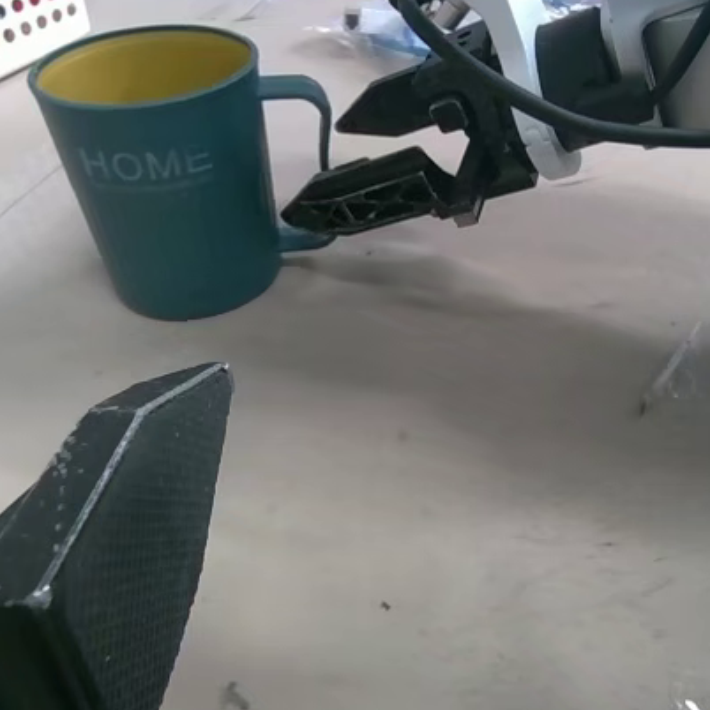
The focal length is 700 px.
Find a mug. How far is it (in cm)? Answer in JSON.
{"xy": [152, 110], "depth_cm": 22.8}
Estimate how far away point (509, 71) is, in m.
0.229
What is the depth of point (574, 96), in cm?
23.1
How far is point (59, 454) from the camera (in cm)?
6.8
